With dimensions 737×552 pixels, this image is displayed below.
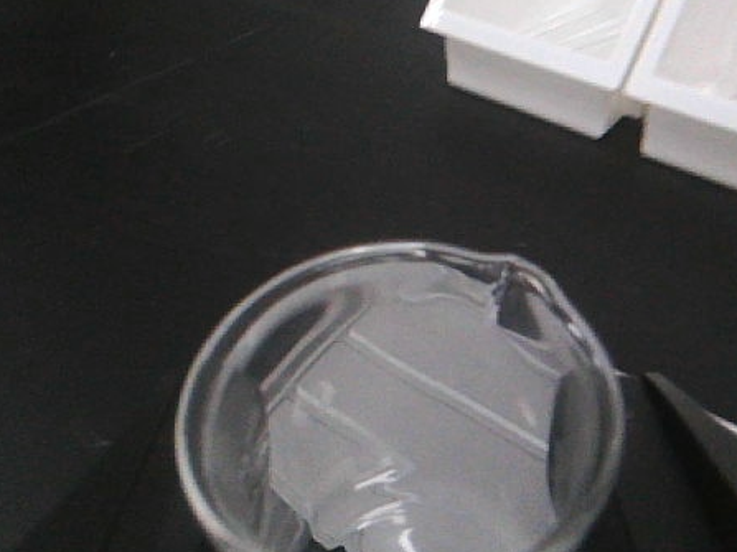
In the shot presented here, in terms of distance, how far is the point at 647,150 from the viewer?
0.540 meters

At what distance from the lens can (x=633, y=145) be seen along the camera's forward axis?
1.814 feet

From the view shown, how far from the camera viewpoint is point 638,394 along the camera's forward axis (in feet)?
0.331

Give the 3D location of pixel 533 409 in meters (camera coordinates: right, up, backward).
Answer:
(0.023, -0.018, -0.112)

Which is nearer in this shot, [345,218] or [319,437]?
[319,437]

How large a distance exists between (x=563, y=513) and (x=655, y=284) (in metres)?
0.383

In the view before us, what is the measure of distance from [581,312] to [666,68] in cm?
18.7

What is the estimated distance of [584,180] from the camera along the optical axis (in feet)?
1.712

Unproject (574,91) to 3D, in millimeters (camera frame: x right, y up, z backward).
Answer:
(140, 126, -542)

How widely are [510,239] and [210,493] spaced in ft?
1.319

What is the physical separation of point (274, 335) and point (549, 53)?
1.534 ft

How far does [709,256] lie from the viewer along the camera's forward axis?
1.526 ft

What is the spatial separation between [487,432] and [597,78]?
17.15 inches

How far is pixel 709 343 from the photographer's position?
0.414m

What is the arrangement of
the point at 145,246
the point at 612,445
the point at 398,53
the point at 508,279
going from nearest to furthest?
the point at 612,445, the point at 508,279, the point at 145,246, the point at 398,53

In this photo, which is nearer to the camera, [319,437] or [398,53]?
[319,437]

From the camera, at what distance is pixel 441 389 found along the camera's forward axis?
120 mm

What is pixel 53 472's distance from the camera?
358mm

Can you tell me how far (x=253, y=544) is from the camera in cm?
8.4

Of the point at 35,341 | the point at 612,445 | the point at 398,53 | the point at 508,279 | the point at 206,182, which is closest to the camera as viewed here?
the point at 612,445

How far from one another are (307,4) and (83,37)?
19.3cm

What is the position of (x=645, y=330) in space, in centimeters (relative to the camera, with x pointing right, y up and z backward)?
(14.4, -2.8, -42.1)

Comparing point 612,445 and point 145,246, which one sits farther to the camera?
point 145,246
